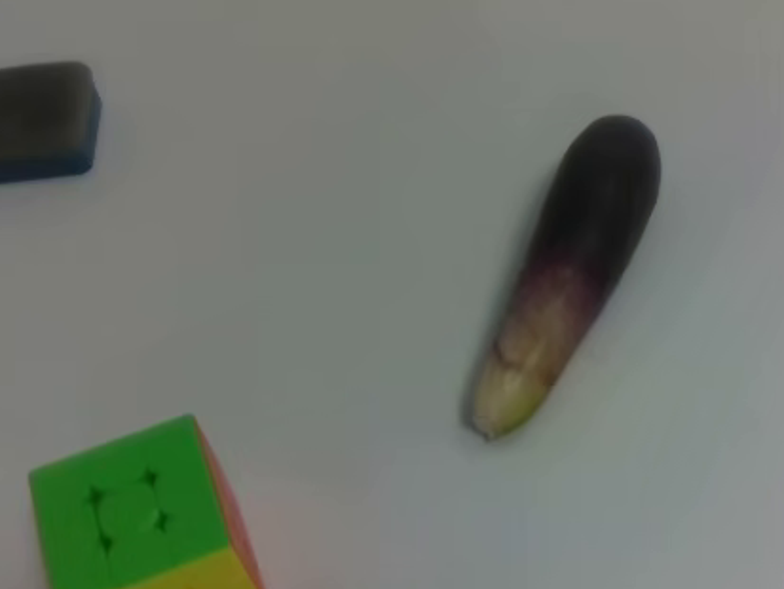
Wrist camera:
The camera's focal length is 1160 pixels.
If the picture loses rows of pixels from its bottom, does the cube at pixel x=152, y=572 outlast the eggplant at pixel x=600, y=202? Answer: no
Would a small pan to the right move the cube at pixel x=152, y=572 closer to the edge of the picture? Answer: yes
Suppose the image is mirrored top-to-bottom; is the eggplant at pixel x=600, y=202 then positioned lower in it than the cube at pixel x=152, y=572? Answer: yes
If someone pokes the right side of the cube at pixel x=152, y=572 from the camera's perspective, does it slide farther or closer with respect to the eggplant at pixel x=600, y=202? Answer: farther
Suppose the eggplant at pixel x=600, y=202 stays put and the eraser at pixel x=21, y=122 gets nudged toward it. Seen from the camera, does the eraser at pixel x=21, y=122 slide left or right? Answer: right
